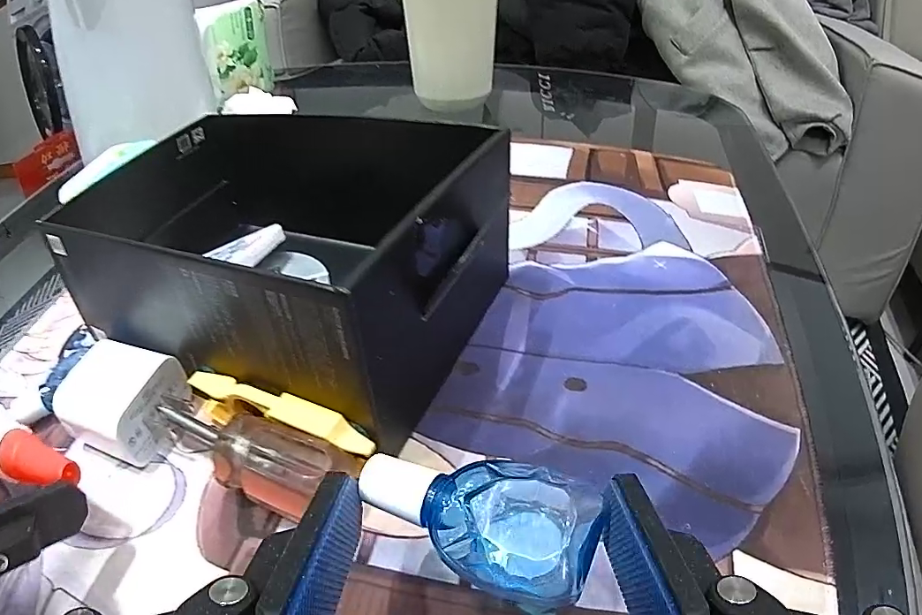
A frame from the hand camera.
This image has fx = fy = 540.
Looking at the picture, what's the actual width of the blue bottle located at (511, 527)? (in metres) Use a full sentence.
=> The estimated width of the blue bottle located at (511, 527) is 0.026 m.
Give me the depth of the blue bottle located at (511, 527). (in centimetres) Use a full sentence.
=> The range from the camera to the blue bottle located at (511, 527) is 10.4 cm.
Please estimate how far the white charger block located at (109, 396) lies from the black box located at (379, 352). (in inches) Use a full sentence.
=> The distance of the white charger block located at (109, 396) from the black box located at (379, 352) is about 4.2 in.
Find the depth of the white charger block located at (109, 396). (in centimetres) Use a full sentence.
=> The white charger block located at (109, 396) is at a depth of 16.1 cm.
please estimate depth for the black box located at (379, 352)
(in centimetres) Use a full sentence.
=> From the lens, the black box located at (379, 352) is about 14.6 cm away.
